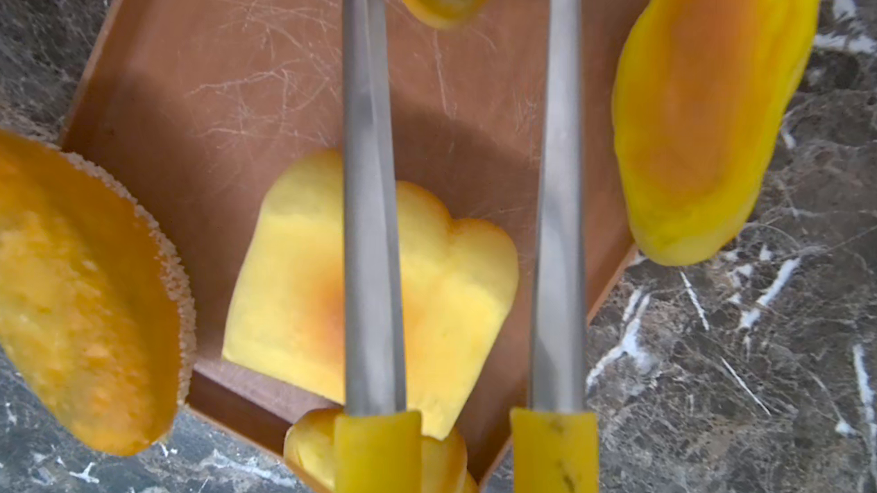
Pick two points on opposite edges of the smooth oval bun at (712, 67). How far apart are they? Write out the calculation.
Physical size: about 5.9 cm
Edge pixels: (628, 36), (791, 98)
Apparent size = sqrt((791 - 628)^2 + (98 - 36)^2) = 174 px
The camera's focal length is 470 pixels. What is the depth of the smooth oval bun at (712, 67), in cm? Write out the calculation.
Distance = focal length * physical size / apparent size = 470 * 5.9 / 174 = 15.9 cm
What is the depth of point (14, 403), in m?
0.221
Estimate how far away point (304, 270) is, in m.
0.158
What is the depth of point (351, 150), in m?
0.089
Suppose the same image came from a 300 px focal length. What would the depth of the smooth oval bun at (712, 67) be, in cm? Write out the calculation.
Distance = focal length * physical size / apparent size = 300 * 5.9 / 174 = 10.2 cm
